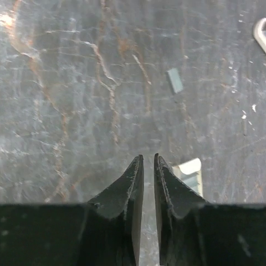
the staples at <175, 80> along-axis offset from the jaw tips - 12 cm
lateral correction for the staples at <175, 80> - right 3 cm
